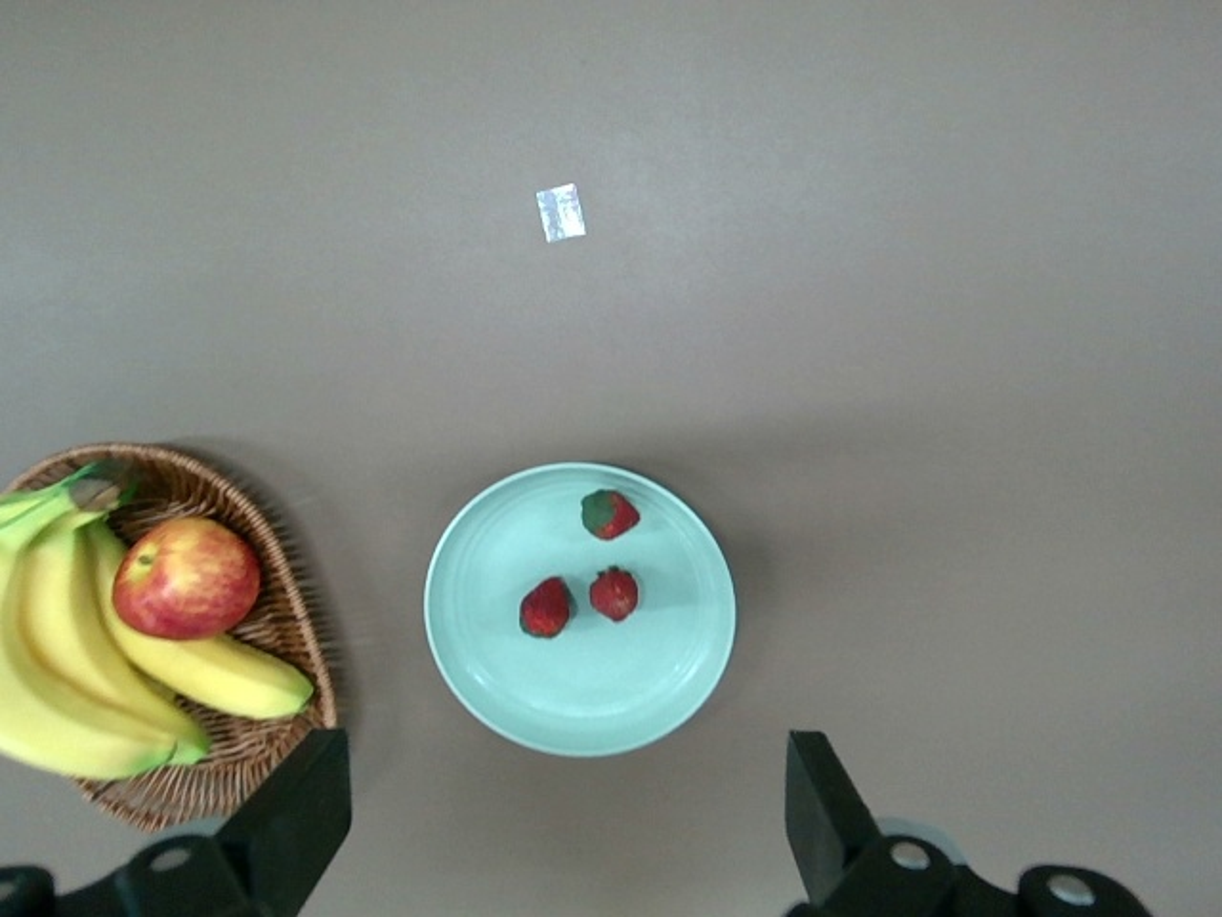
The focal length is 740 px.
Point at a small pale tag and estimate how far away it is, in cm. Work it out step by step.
Location: (560, 213)
Edges: (554, 187), (567, 237)
Size in the image = sqrt((567 - 554)^2 + (237 - 187)^2) = 52 px
Real size ≈ 3.0 cm
Distance = focal length * real size / size in the image = 740 * 3.0 / 52 = 42.7 cm
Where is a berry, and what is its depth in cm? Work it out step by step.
Location: (548, 608)
Edges: (526, 631), (567, 589)
Size in the image = sqrt((567 - 526)^2 + (631 - 589)^2) = 59 px
Real size ≈ 3.7 cm
Distance = focal length * real size / size in the image = 740 * 3.7 / 59 = 46.4 cm
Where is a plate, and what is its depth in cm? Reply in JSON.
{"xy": [573, 698], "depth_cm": 50.3}
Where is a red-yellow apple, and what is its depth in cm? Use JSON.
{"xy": [188, 577], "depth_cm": 42.5}
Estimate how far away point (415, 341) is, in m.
0.462
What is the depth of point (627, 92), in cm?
42.7
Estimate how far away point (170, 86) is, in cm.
43.6
